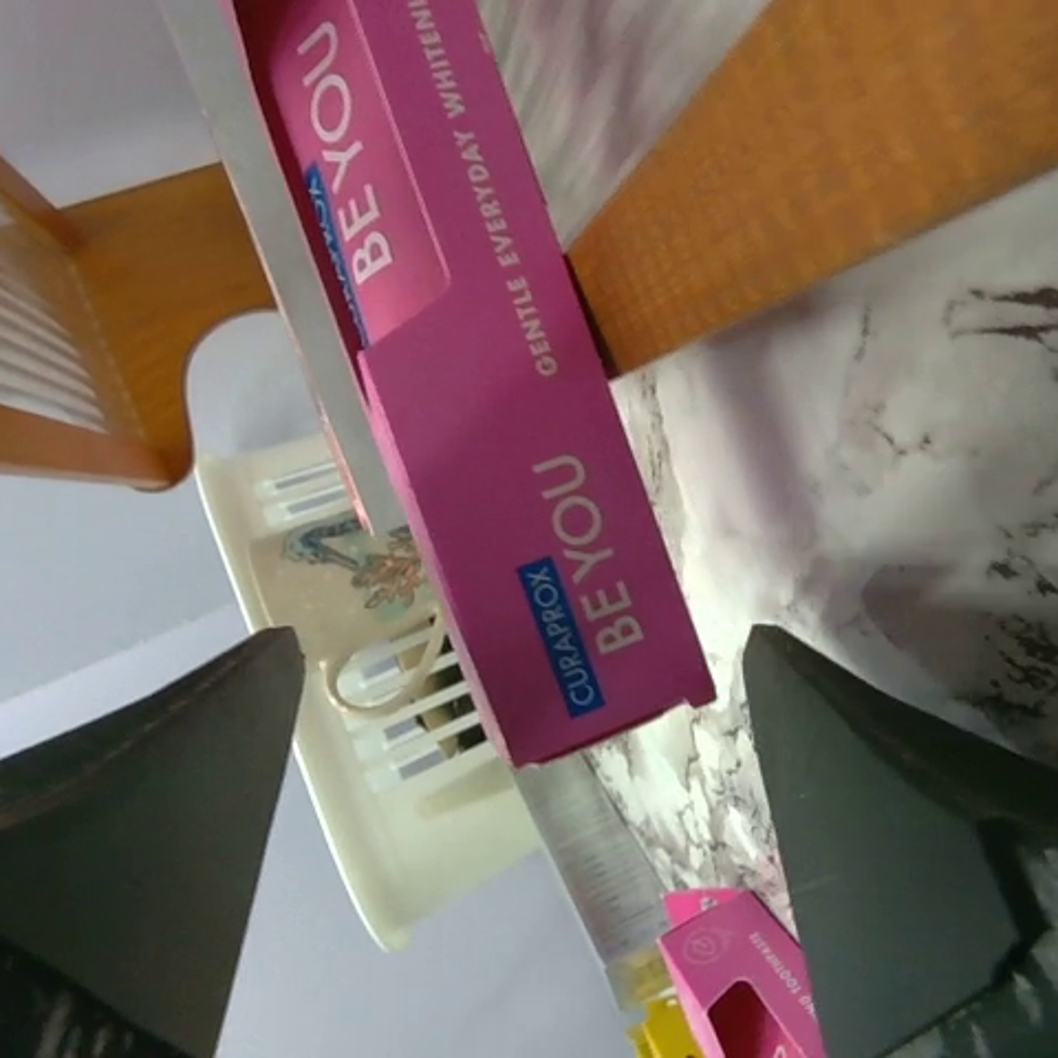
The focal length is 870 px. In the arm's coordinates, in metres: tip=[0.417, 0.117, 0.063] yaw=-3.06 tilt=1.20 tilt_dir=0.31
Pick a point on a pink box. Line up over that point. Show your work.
Pink box: at (737, 968)
Where the gripper would land: (769, 551)
Gap right in the picture ~ 0.064 m, ignoring height (the point only appears left of the landing spot because of the viewpoint)
Gap up in the picture ~ -0.124 m
Picture right, in the arm's axes = (cos(yaw), sin(yaw)) = (cos(-3.06), sin(-3.06)) = (-0.997, -0.082)
Picture up, in the arm's axes = (-sin(yaw), cos(yaw)) = (0.082, -0.997)
Move = gap right * picture right + gap up * picture up = 0.064 * (-0.997, -0.082) + (-0.124) * (0.082, -0.997) = (-0.074, 0.118) m
Goal = tip + move = (0.417, 0.117) + (-0.074, 0.118) = (0.343, 0.235) m
Length of the move = sqrt((-0.074)**2 + 0.118**2) = 0.139 m
Already lined up (within 0.02 m)? 0.139 >= 0.02, so no
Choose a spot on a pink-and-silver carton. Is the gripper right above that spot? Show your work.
Pink-and-silver carton: at (395, 131)
Where the gripper would land: (769, 551)
Gap right in the picture ~ -0.055 m
Gap up in the picture ~ 0.062 m
Picture right, in the arm's axes = (cos(yaw), sin(yaw)) = (cos(-3.06), sin(-3.06)) = (-0.997, -0.082)
Picture up, in the arm's axes = (-sin(yaw), cos(yaw)) = (0.082, -0.997)
Move = gap right * picture right + gap up * picture up = -0.055 * (-0.997, -0.082) + 0.062 * (0.082, -0.997) = (0.060, -0.057) m
Goal = tip + move = (0.417, 0.117) + (0.060, -0.057) = (0.477, 0.060) m
Length of the move = sqrt(0.060**2 + (-0.057)**2) = 0.083 m
Lined up (within 0.02 m)? 0.083 >= 0.02, so no
